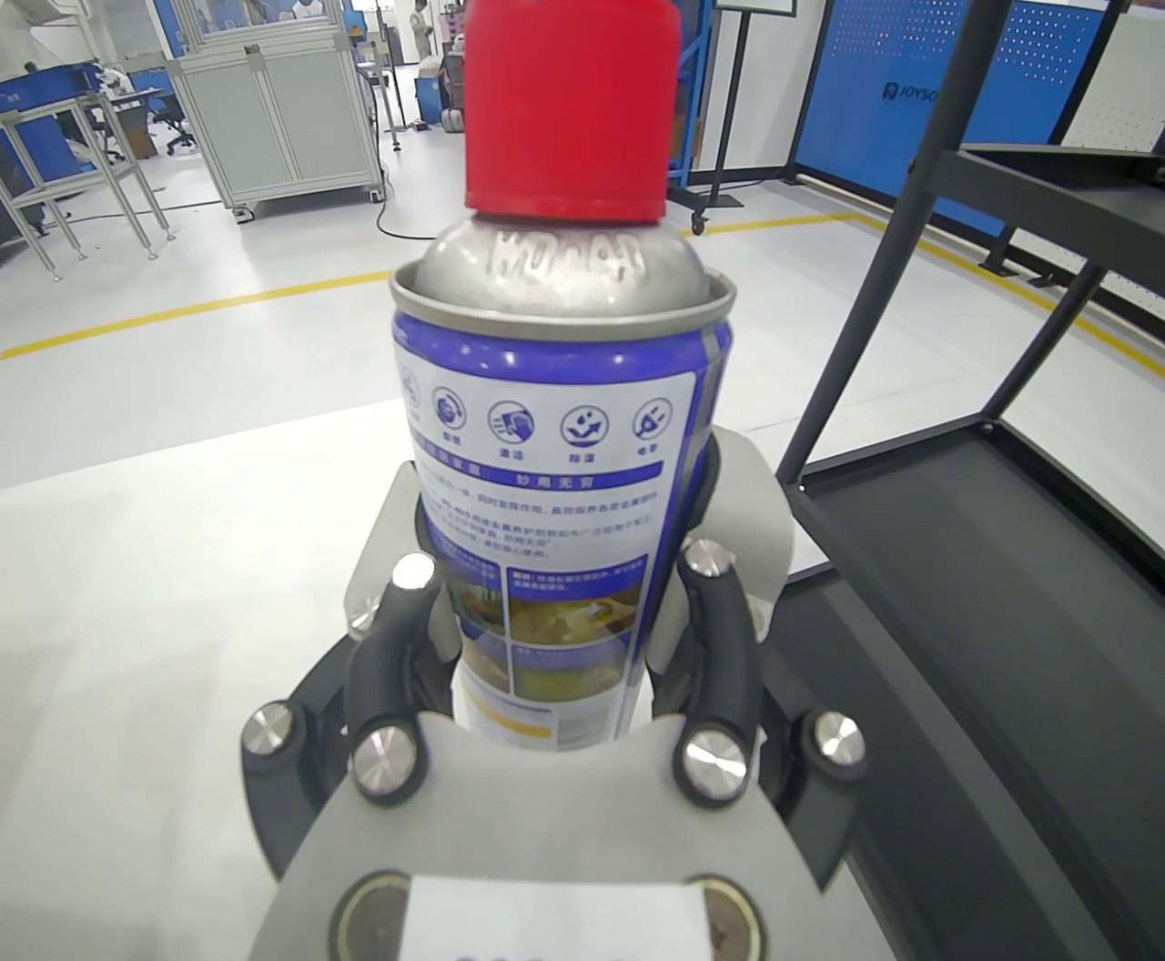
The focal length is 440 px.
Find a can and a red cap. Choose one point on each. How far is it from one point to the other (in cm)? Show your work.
Can: pixel (560, 421), depth ~ 6.4 cm
Red cap: pixel (568, 85), depth ~ 5.4 cm
Difference across the image ~ 4.4 cm
Depth difference = 6.4 - 5.4 = 1.0 cm
Distance = sqrt(difference across the image**2 + depth difference**2) = sqrt(4.4**2 + 1.0**2) = 4.5 cm
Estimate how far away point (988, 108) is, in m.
1.581
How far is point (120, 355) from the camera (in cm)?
156.3
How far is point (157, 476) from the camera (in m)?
0.266
